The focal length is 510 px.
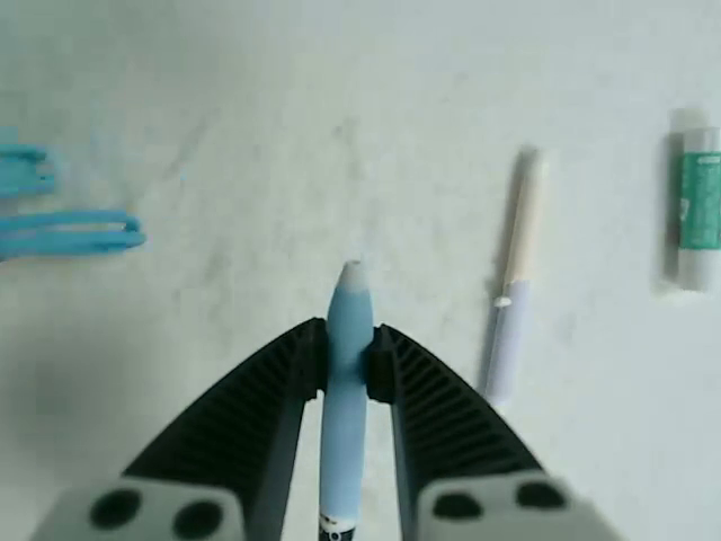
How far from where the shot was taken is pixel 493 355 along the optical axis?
26.8 cm

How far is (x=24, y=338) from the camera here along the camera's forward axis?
0.249m

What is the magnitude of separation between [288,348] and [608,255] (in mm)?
203

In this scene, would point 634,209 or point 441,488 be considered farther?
point 634,209

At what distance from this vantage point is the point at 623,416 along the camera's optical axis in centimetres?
27.9

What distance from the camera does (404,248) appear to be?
0.257m

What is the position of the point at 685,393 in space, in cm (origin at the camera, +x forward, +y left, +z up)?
(28.0, -17.3, -6.8)

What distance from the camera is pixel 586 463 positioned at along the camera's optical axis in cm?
28.2

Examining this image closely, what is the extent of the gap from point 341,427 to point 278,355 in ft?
0.104

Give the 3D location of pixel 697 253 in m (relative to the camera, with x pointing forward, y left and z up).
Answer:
(0.261, -0.168, 0.009)

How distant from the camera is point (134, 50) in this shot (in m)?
0.232

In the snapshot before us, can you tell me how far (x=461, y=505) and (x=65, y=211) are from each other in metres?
0.234

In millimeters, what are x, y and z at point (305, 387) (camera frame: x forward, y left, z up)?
(122, 15, -28)

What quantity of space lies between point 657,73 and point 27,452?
36.8 cm

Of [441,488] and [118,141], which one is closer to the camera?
[441,488]

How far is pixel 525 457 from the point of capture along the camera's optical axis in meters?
0.088

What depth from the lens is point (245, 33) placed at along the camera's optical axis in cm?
23.5

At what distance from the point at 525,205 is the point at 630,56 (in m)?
0.088

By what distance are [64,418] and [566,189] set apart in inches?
10.91

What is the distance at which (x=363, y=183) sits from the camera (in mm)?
249
